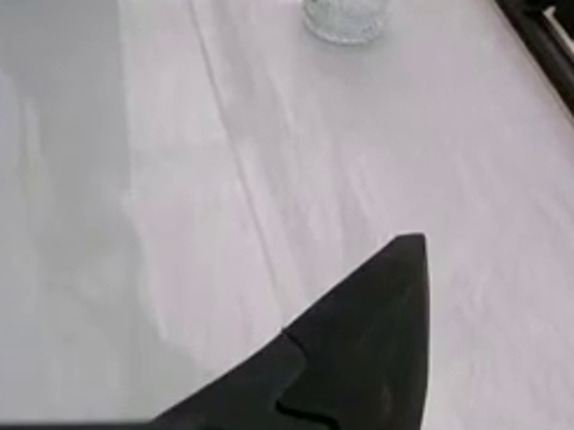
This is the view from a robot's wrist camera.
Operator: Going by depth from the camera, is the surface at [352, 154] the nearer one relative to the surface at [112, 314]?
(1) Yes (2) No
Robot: 2
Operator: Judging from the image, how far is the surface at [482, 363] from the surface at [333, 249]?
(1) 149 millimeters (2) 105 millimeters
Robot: 2
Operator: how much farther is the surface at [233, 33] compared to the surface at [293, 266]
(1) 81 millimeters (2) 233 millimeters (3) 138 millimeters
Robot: 3
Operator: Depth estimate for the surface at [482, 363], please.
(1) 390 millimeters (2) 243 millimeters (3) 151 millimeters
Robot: 1
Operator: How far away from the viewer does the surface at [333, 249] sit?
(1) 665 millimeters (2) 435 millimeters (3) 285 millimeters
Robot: 2
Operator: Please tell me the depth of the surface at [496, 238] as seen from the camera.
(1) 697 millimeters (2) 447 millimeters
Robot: 2
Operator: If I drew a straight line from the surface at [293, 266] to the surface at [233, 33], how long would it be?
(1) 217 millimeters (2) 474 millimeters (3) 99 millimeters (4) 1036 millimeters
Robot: 1
